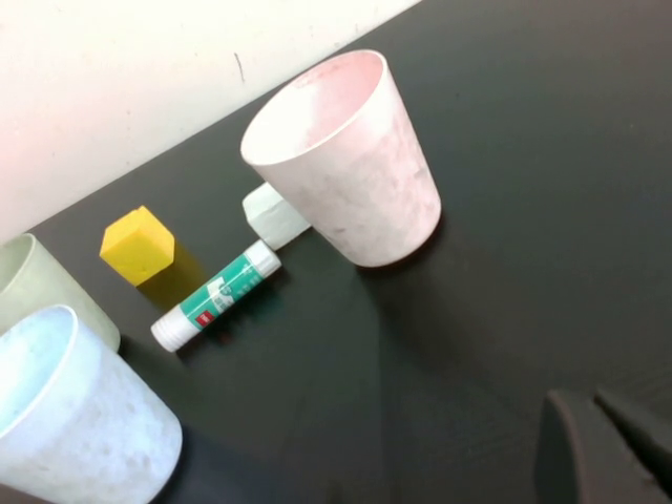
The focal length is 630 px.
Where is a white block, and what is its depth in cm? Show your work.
Position in the image: (274, 219)
Opposite edges: (248, 194), (293, 239)
Span in pixels = sqrt((293 - 248)**2 + (239 - 194)**2) = 64 px
Real span ~ 3.7 cm
Depth = focal length * real span / span in pixels = 630 * 3.7 / 64 = 36.4 cm
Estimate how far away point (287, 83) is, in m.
0.578
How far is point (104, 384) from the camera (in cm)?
24.3
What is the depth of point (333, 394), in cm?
25.3
